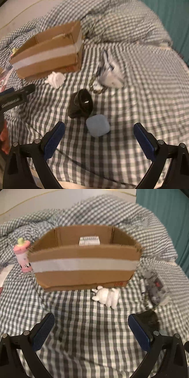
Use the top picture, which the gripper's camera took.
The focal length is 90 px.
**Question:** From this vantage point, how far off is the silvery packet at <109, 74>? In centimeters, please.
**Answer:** 19.9 cm

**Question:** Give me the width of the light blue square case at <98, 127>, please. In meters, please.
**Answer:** 0.049 m

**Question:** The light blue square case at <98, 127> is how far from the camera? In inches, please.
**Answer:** 7.3 in

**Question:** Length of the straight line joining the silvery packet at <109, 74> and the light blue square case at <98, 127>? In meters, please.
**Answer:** 0.121 m

